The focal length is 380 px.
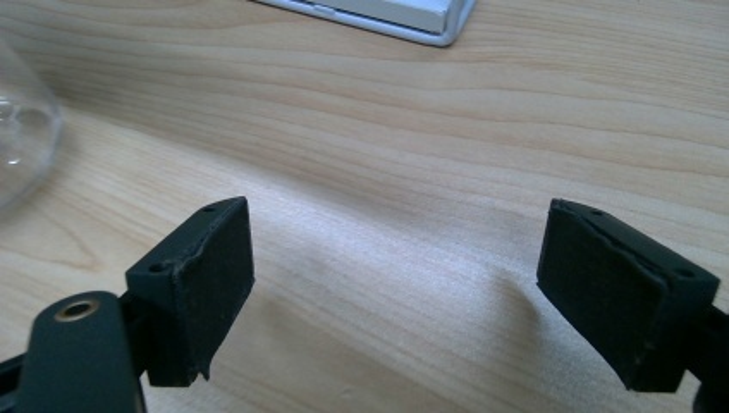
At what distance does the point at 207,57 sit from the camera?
16.3 cm

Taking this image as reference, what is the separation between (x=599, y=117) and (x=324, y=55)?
0.112m

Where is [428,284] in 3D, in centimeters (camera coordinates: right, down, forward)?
(1.9, 2.3, 11.0)

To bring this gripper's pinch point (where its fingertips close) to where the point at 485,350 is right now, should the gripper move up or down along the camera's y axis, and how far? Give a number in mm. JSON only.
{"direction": "down", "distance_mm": 32}

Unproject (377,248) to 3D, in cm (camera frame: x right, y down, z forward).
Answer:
(0.4, 1.3, 11.6)

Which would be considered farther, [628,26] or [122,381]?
[628,26]

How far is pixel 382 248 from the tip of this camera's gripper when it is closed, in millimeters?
8

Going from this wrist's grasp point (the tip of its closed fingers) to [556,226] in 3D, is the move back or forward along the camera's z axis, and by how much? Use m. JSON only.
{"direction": "back", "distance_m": 0.027}

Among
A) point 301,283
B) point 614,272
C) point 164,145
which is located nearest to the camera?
point 614,272

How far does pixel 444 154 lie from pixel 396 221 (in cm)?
3.2

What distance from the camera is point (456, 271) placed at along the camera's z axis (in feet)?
0.366

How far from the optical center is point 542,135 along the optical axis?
0.448 feet

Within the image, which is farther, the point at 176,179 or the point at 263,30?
the point at 263,30

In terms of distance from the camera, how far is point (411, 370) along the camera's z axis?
0.322ft

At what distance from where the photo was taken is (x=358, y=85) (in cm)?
15.2

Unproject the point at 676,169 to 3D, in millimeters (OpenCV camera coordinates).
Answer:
(108, -13, 128)

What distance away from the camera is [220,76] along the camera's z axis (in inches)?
6.15

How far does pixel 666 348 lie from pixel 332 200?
0.091m

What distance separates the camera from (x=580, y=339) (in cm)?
10.1

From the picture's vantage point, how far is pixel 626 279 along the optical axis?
6.7 centimetres

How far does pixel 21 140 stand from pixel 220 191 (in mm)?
86

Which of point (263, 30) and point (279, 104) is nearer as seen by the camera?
point (279, 104)

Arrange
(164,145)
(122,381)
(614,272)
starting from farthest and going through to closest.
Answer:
(164,145) > (614,272) > (122,381)

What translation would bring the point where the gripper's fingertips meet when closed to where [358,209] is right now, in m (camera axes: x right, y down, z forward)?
(-0.011, -0.006, 0.011)

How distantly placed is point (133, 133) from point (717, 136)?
21.6 cm

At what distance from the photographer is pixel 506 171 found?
0.423ft

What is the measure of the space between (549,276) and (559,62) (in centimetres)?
10.6
